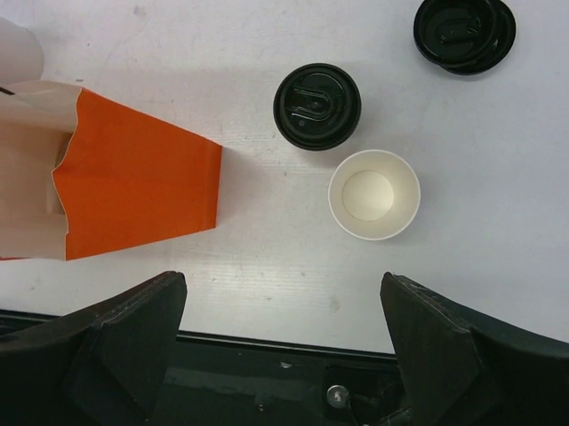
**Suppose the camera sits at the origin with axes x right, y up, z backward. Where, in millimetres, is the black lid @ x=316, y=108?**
[34, 102, -344]

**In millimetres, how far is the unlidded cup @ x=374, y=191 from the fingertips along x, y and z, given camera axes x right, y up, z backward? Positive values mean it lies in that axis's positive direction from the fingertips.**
[114, 43, -272]

